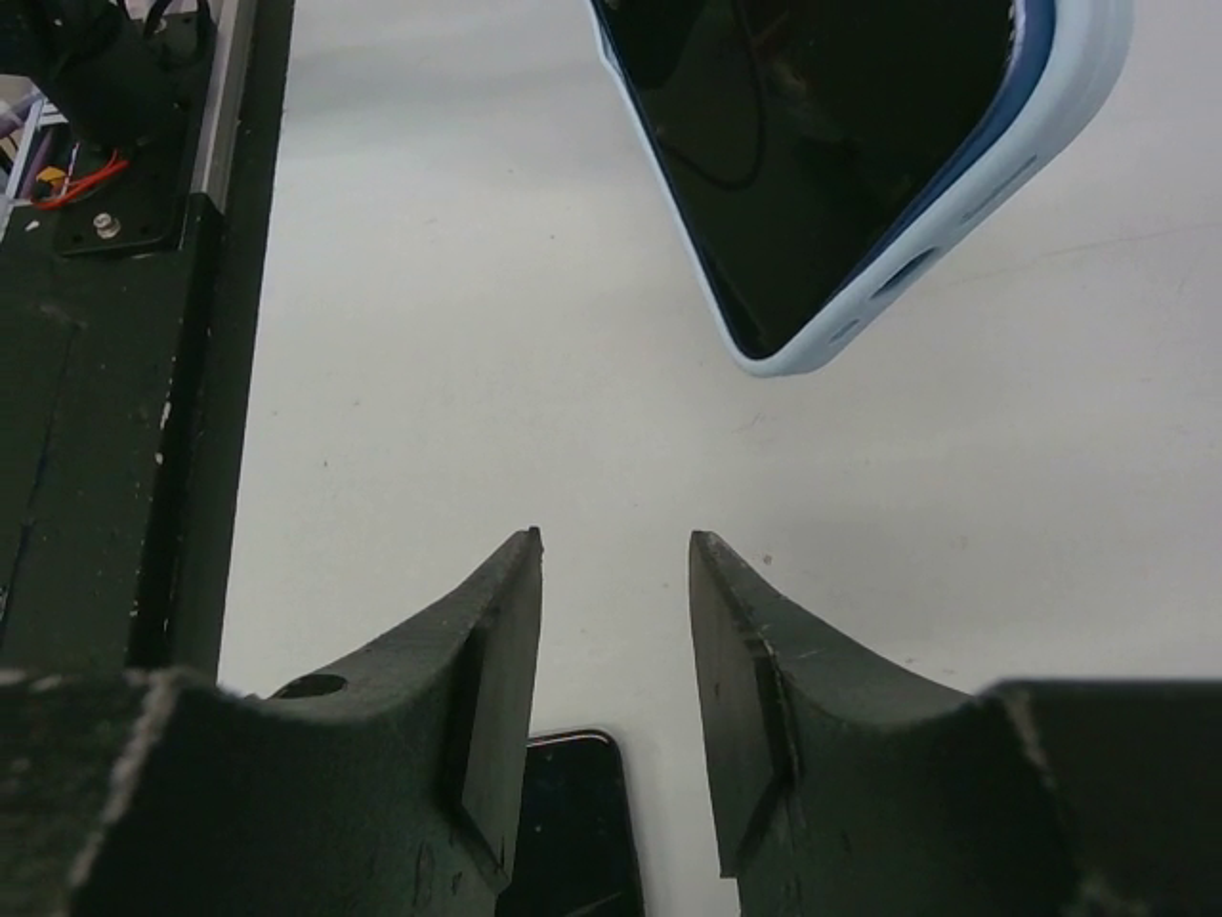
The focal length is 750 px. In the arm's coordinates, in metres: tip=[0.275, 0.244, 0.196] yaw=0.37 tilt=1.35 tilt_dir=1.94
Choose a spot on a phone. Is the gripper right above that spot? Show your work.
Phone: at (833, 142)
Where the gripper would land: (631, 694)
Error right in the image ≈ 0.035 m
Error up in the image ≈ 0.039 m
Image right, in the arm's axes = (cos(yaw), sin(yaw)) = (cos(0.37), sin(0.37)) = (0.932, 0.362)
Image up, in the arm's axes = (-sin(yaw), cos(yaw)) = (-0.362, 0.932)
Move = error right × image right + error up × image up = 0.035 × (0.932, 0.362) + 0.039 × (-0.362, 0.932) = (0.019, 0.049) m
Target = tip + move = (0.275, 0.244) + (0.019, 0.049) = (0.294, 0.293) m
Distance to move = √(0.019² + 0.049²) = 0.053 m
Lined up (within 0.02 m)? 0.053 ≥ 0.02, so no
